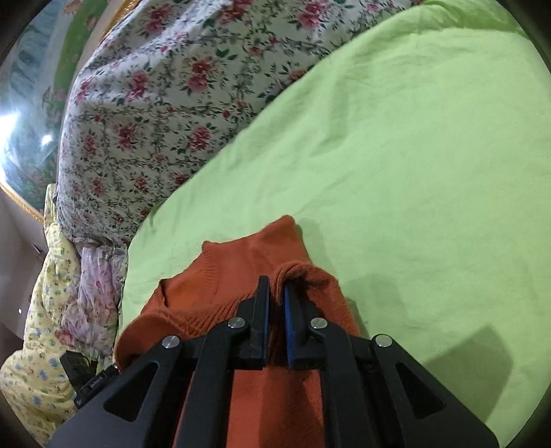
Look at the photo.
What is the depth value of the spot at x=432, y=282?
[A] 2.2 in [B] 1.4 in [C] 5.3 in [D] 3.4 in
[D] 3.4 in

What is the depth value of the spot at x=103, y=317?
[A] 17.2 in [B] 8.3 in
[A] 17.2 in

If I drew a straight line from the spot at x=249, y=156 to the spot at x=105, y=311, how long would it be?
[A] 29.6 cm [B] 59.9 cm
[B] 59.9 cm

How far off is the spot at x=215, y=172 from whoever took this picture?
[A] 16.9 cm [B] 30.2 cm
[B] 30.2 cm

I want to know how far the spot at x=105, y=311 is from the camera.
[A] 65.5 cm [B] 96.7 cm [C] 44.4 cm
[C] 44.4 cm

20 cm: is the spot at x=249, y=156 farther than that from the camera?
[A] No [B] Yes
[B] Yes

